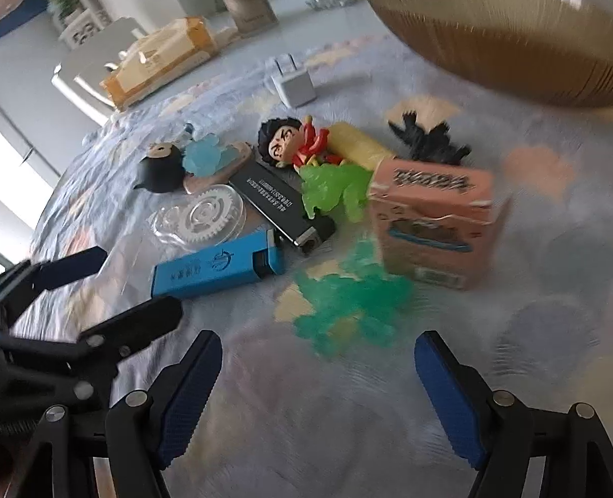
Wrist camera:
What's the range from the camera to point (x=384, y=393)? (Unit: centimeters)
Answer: 11.1
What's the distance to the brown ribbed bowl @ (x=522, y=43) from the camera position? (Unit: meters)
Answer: 0.102
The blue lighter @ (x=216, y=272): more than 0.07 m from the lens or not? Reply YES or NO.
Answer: YES
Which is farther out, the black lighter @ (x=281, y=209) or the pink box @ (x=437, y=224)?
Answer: black lighter
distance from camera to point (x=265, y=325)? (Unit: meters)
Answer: 0.144
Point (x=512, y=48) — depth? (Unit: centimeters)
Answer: 10.9
